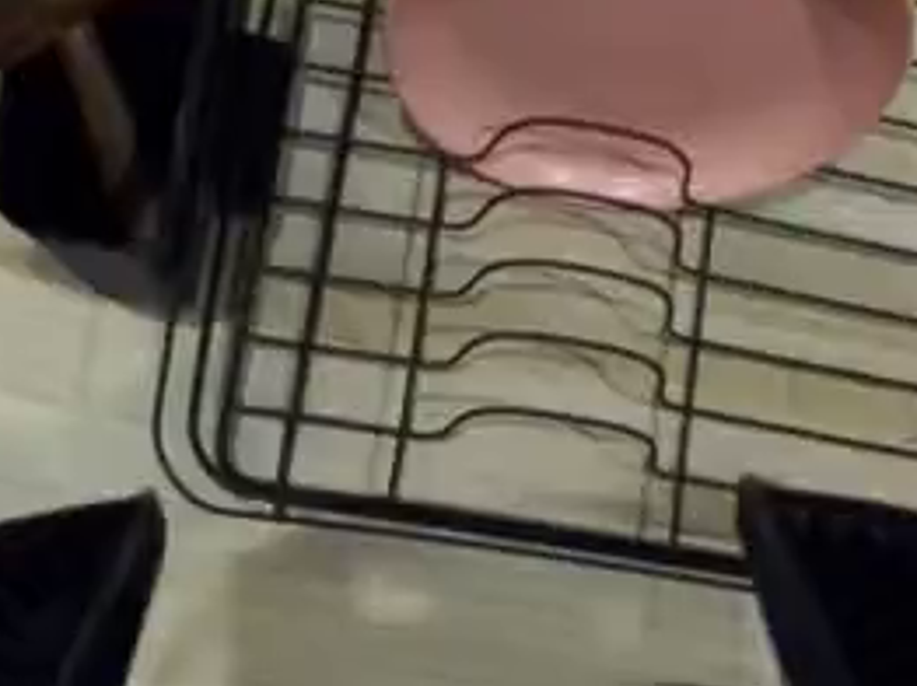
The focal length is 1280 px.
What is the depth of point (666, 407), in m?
0.508
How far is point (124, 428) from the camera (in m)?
0.479
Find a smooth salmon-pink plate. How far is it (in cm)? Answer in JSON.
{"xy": [652, 12], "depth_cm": 43.4}
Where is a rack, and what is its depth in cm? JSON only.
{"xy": [491, 365], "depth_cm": 50.2}
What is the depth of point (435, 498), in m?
0.491
